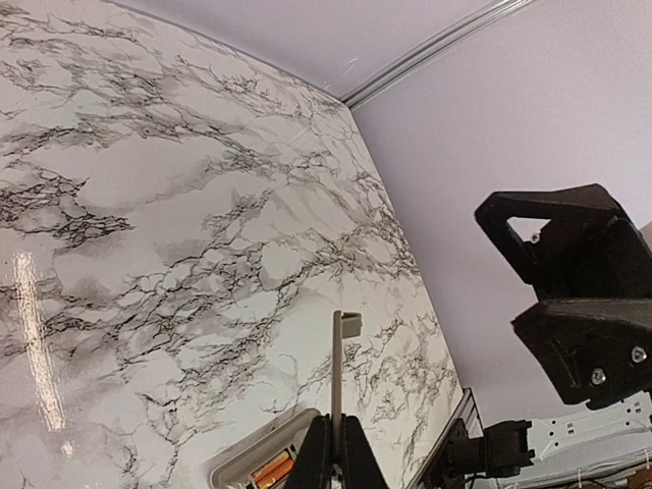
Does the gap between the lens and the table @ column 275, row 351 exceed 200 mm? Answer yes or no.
Yes.
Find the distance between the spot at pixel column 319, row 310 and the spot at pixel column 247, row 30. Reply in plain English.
The real-world distance between the spot at pixel column 319, row 310 and the spot at pixel column 247, row 30 is approximately 467 mm.
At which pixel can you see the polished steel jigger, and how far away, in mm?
I don't see the polished steel jigger anywhere in the frame.
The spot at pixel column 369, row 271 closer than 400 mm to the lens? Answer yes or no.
No.
